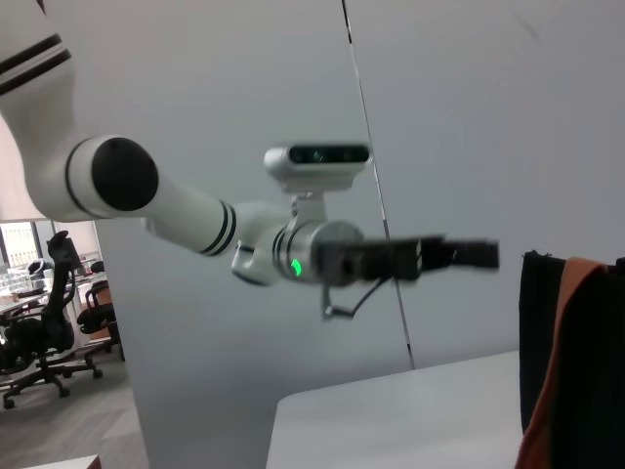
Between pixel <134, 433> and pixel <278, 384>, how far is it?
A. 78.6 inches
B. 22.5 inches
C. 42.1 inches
A.

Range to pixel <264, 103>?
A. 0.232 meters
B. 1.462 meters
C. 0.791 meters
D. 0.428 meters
C.

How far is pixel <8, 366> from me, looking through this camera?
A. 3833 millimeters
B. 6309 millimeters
A.

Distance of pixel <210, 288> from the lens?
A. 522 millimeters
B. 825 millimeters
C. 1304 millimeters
B.

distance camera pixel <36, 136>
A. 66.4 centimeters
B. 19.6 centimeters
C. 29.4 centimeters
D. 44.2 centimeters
D.

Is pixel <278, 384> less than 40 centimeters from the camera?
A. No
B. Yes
A.

